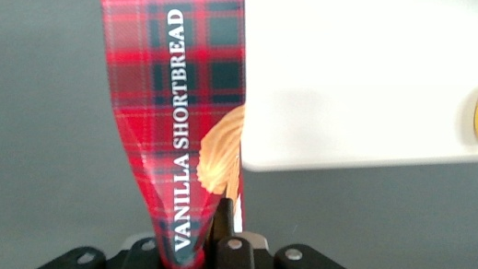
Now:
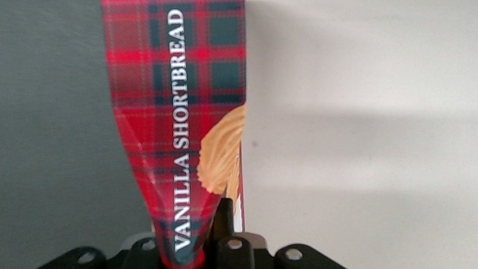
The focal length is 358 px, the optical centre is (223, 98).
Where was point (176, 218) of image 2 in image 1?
moved
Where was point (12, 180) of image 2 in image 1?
hidden
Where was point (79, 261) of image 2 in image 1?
on the gripper
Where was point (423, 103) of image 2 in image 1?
[381, 38]
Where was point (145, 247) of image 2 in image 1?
on the gripper
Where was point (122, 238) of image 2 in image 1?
hidden
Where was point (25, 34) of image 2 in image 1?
out of view
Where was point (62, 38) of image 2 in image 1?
out of view
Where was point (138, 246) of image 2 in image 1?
on the gripper
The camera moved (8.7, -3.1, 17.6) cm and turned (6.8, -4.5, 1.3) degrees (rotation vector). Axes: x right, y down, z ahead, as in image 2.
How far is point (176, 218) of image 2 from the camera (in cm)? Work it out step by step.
Same point in image 1: it moved, so can't triangulate
Depth by eye ≈ 10.0 cm
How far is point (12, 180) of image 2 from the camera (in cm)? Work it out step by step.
Same point in image 1: hidden, so can't triangulate
Depth by eye ≈ 24.0 cm
